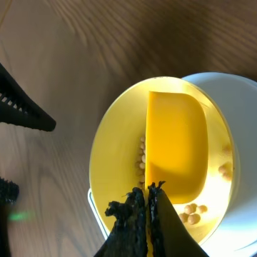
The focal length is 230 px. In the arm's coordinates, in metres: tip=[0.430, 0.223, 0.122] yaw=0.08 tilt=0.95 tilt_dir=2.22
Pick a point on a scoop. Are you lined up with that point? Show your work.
Scoop: pixel (176, 143)
Going straight down, the gripper lands at: (210, 209)
Offset right in the picture ≈ 0.008 m, ignoring height (the point only appears left of the landing spot because of the viewpoint)
Offset up in the picture ≈ 0.031 m
Picture right, in the arm's axes = (cos(yaw), sin(yaw)) = (cos(0.08), sin(0.08)) = (0.997, 0.080)
Picture up, in the arm's axes = (-sin(yaw), cos(yaw)) = (-0.080, 0.997)
Move = offset right * picture right + offset up * picture up = 0.008 * (0.997, 0.080) + 0.031 * (-0.080, 0.997) = (0.005, 0.032) m
Target = tip + move = (0.430, 0.223) + (0.005, 0.032) = (0.435, 0.255) m
Length of the move = sqrt(0.005^2 + 0.032^2) = 0.032 m
Lined up (within 0.02 m)? 0.032 >= 0.02, so no
